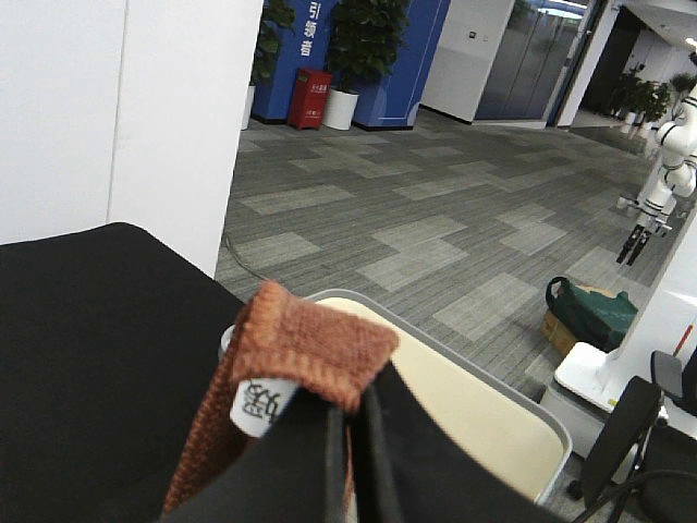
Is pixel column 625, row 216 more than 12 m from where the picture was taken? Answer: No
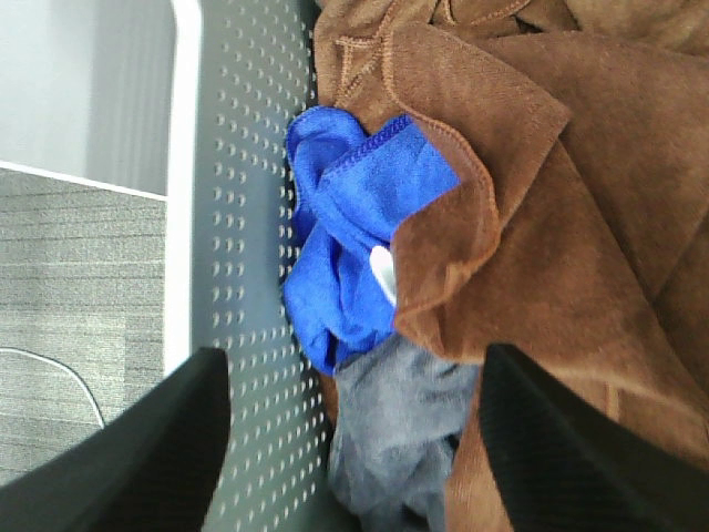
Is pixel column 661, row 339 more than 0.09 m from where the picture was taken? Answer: Yes
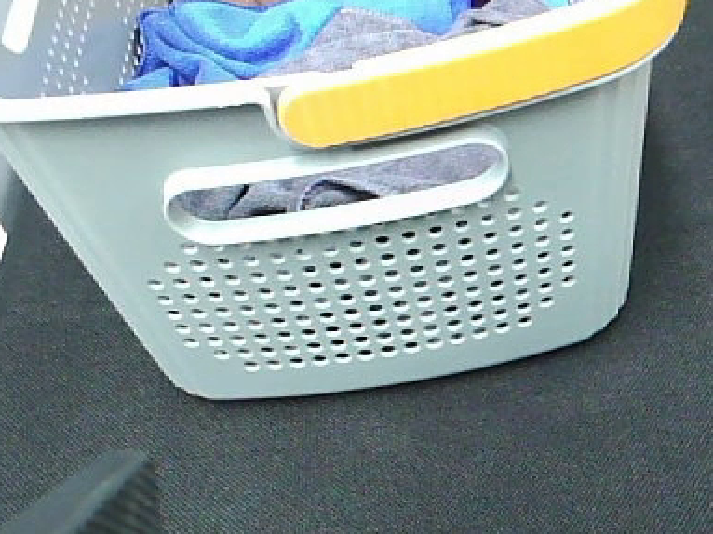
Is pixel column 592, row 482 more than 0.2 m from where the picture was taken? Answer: Yes
